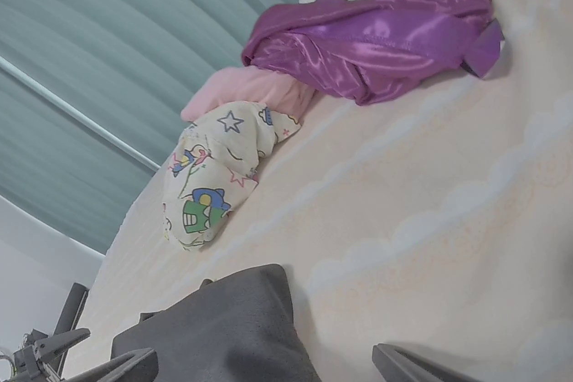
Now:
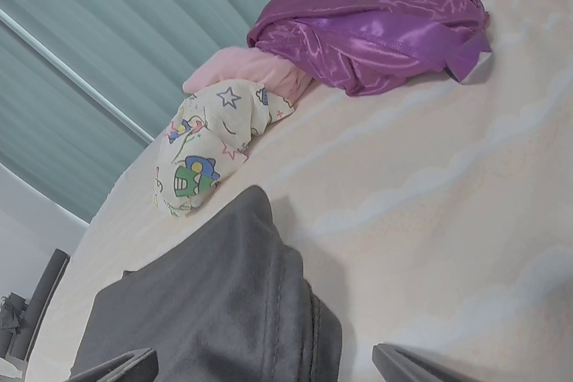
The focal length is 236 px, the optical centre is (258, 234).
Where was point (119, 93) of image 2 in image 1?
[121, 125]
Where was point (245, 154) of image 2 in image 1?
[255, 179]
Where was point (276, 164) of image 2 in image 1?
[290, 189]
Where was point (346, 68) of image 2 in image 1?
[353, 76]
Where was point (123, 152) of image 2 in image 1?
[131, 182]
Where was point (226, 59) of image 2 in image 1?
[223, 81]
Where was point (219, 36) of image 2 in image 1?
[213, 58]
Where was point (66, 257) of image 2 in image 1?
[85, 290]
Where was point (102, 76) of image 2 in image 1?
[103, 110]
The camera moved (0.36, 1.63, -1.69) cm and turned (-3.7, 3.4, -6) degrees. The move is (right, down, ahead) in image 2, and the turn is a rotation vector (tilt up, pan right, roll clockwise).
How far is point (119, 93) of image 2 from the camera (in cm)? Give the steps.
Same point in image 1: (121, 125)
Lens distortion: too large to triangulate
Depth by eye ≈ 136.2 cm
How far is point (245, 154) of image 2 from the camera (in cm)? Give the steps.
Same point in image 1: (255, 179)
Lens distortion: small
With the camera's turn undone = (255, 179) rotated by (3.7, -3.4, 6) degrees = (248, 162)
Shift in y = 162 - 154 = 8 px, too small to triangulate
Depth by eye ≈ 27.8 cm
